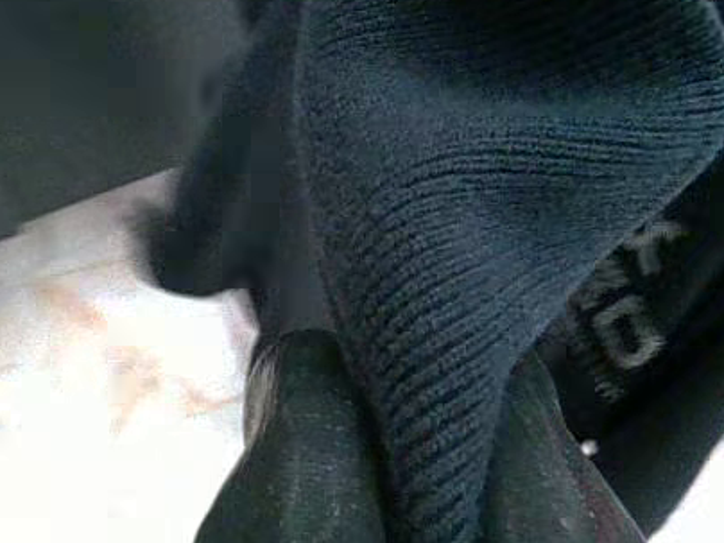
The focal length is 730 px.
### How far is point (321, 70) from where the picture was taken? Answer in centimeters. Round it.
8 cm.

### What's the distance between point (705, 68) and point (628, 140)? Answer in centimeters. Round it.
1 cm.

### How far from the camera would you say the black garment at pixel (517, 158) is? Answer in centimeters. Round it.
8 cm.

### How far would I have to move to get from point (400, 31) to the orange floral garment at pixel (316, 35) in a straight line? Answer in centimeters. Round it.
There isn't an orange floral garment in this view.

